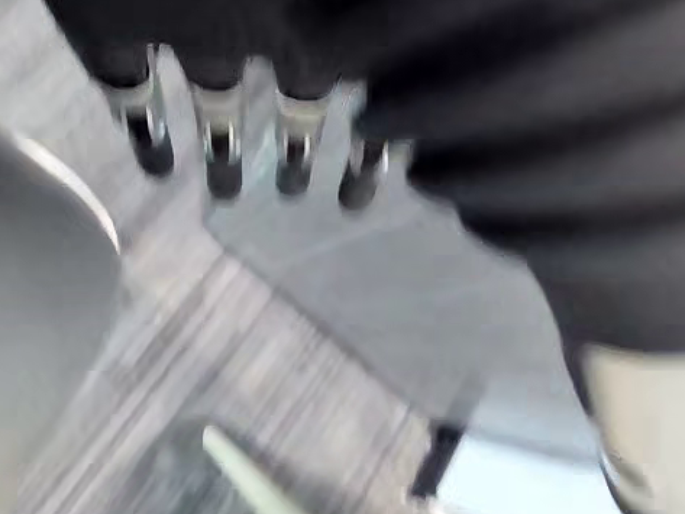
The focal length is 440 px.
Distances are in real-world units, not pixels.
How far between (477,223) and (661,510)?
143mm

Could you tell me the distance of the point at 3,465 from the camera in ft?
0.425

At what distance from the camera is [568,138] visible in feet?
0.229

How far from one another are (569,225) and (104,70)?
98 mm

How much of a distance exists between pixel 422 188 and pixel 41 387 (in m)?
0.130

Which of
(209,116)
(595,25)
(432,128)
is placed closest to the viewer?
(595,25)

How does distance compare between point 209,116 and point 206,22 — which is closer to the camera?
point 206,22

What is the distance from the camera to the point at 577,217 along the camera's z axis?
0.267 ft

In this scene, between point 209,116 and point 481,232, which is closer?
point 481,232

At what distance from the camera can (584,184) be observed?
0.237 feet

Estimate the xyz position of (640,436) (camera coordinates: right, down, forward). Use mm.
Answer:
(86, 52, 132)

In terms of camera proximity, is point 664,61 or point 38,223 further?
point 38,223

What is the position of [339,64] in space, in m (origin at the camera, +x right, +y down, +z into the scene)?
(-0.001, -0.028, 0.065)

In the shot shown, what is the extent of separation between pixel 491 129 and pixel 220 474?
2.070 ft

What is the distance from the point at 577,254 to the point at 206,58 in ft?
0.249

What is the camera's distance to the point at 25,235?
0.103 meters

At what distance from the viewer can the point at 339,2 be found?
0.189 feet

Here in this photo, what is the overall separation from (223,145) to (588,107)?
0.106m

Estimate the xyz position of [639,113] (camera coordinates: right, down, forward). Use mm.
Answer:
(41, -20, 64)

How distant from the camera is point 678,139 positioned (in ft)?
0.212

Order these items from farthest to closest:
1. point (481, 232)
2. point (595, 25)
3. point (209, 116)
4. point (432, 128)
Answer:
1. point (209, 116)
2. point (481, 232)
3. point (432, 128)
4. point (595, 25)

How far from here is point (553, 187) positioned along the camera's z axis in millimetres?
75

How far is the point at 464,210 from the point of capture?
0.311ft
